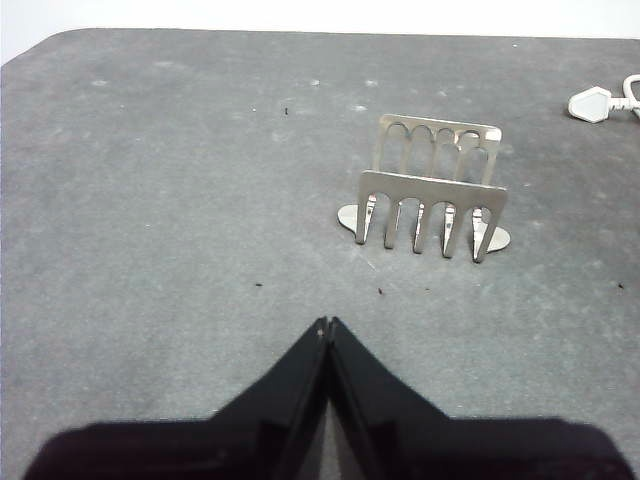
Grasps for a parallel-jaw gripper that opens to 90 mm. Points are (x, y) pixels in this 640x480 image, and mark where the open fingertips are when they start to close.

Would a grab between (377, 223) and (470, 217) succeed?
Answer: No

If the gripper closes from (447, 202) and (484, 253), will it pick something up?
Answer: Yes

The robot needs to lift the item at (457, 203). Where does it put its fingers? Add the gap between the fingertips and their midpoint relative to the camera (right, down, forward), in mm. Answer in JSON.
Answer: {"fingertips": [[407, 234], [412, 204]], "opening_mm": 32, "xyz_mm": [52, -14, 282]}

